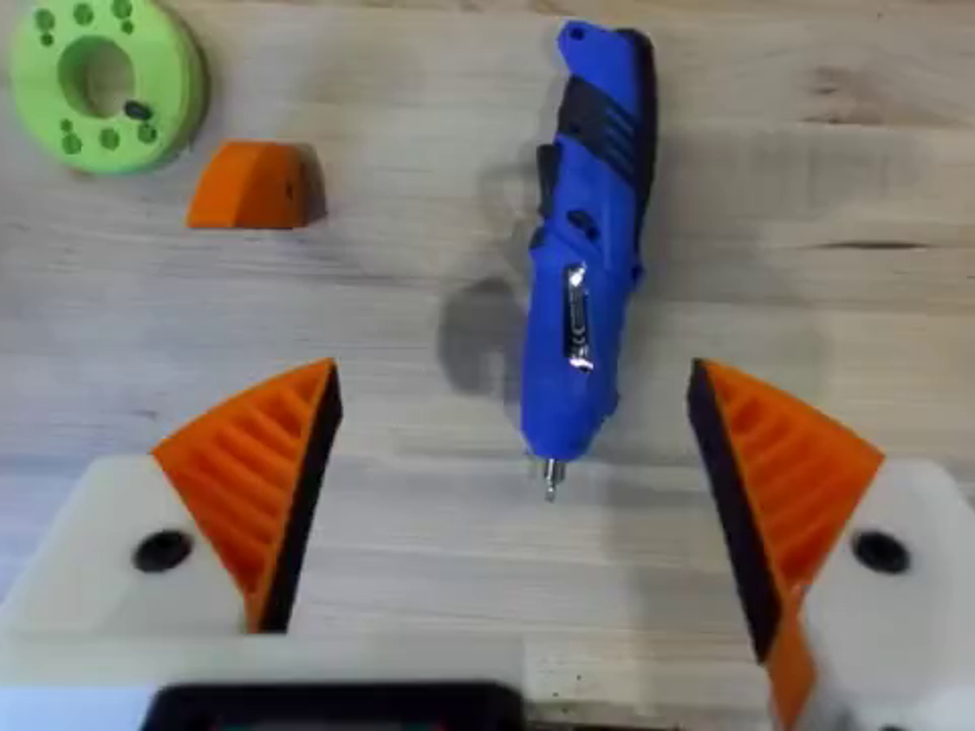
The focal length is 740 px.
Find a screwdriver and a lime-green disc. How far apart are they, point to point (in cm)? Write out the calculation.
Screwdriver: pixel (596, 161), depth ≈ 33.5 cm
Lime-green disc: pixel (104, 141), depth ≈ 36.1 cm
Gap in the image plane ≈ 23.7 cm
Depth gap = 36.1 − 33.5 = 2.6 cm
Straight-line distance = √(gap in the image plane² + depth gap²) = √(23.7² + 2.6²) = 23.8 cm
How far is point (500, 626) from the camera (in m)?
0.417
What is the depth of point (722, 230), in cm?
37.5
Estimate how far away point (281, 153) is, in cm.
34.3
